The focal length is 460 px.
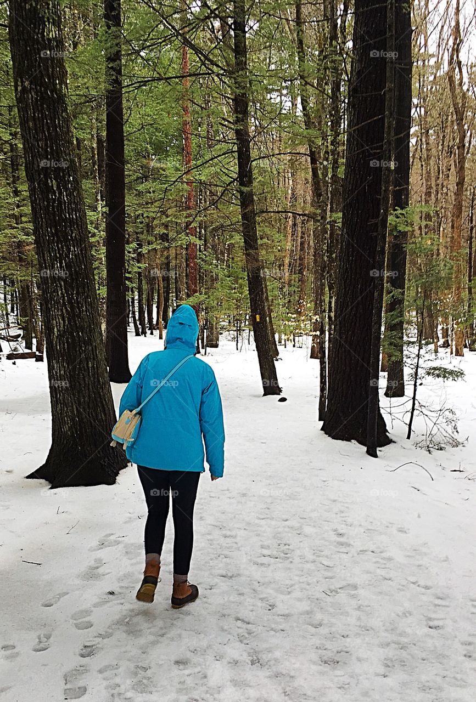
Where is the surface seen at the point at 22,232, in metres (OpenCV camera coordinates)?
(-6.82, -3.76, 14.60)

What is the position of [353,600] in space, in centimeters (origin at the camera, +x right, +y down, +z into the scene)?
(87, 188, 348)

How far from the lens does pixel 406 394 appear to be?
11.5 meters

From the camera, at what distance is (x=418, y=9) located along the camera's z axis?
17.5 metres

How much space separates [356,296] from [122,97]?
23.1 feet

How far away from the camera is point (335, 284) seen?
8.80 m

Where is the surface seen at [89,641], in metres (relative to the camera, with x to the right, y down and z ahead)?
(-0.95, 1.86, 2.96)

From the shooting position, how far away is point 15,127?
1187 cm

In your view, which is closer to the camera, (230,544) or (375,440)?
(230,544)

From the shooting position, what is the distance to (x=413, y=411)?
297 inches

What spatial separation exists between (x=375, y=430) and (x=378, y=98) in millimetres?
4840

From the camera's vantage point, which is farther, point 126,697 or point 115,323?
point 115,323

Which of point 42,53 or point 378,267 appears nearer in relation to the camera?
point 42,53

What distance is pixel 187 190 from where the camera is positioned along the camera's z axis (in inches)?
433

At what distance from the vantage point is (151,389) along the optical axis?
335cm

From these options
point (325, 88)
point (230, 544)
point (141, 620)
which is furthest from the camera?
point (325, 88)

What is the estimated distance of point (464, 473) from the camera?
6.46 m

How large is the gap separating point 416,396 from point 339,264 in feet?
18.1

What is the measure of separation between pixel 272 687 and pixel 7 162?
17.9 m

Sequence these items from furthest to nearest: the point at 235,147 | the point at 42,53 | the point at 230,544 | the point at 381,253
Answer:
the point at 235,147 → the point at 381,253 → the point at 42,53 → the point at 230,544

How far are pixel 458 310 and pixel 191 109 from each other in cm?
852

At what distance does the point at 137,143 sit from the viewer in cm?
1752

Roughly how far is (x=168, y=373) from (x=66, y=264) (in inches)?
118
